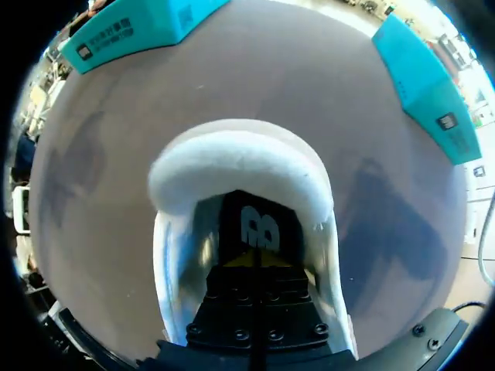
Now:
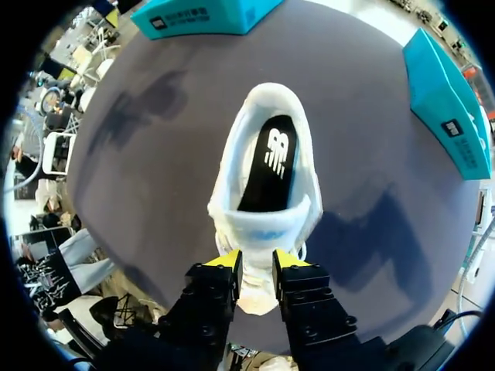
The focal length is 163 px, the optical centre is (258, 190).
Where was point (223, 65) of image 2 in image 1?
[149, 91]
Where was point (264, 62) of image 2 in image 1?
[205, 74]
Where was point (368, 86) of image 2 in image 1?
[355, 89]
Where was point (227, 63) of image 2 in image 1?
[153, 88]
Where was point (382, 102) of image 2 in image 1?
[375, 107]
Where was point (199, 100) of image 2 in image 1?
[120, 156]
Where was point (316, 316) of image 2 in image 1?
on the gripper
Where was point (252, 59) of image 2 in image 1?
[188, 74]
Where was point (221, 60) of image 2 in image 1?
[146, 85]
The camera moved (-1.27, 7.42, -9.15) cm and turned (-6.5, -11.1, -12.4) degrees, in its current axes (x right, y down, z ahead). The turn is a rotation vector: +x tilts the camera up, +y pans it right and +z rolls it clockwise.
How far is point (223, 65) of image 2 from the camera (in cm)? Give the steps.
Same point in image 1: (149, 91)
Lens distortion: too large to triangulate
Depth by eye ≈ 24.1 cm
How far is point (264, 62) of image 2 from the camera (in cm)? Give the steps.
Same point in image 1: (205, 74)
Lens distortion: too large to triangulate
Depth by eye ≈ 23.5 cm
